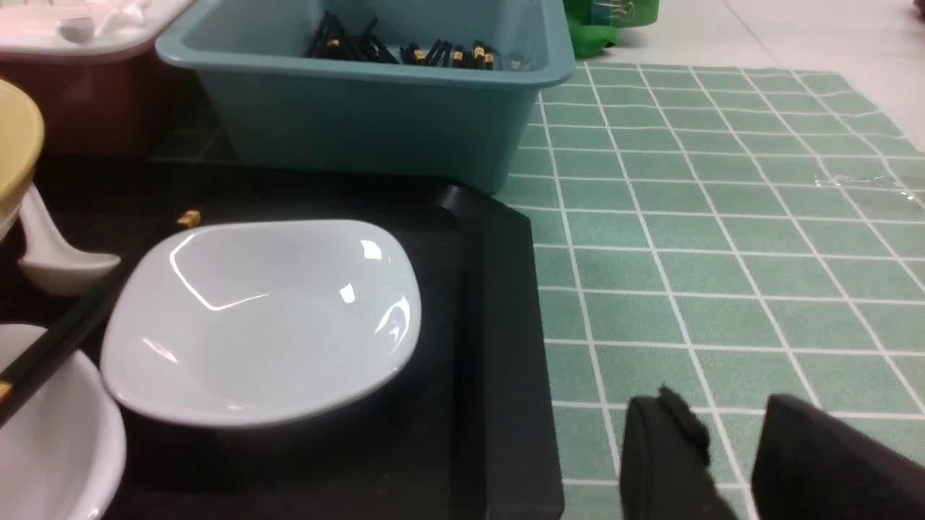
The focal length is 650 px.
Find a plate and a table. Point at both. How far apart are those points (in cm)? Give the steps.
Plate: at (267, 318), depth ≈ 30.6 cm
Table: at (723, 275), depth ≈ 37.6 cm
Offset across the image ≈ 23.9 cm
Depth offset = 37.6 - 30.6 = 7.0 cm
Total distance = √(offset across the image² + depth offset²) = √(23.9² + 7.0²) = 24.9 cm
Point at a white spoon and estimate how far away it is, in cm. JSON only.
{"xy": [58, 253], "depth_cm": 31.0}
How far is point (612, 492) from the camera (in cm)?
25.7
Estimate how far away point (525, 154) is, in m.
0.481
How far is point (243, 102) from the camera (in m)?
0.367
